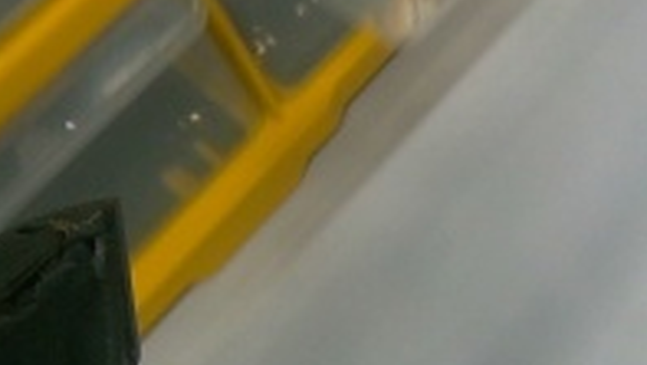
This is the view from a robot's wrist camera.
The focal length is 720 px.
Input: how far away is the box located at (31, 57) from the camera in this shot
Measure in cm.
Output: 17.8
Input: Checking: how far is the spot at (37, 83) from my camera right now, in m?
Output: 0.182
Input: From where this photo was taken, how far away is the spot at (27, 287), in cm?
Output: 7.2
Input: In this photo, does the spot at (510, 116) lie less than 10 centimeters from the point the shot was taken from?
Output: no
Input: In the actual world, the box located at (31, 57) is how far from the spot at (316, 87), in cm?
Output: 11.1
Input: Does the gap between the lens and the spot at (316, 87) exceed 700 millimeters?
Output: no
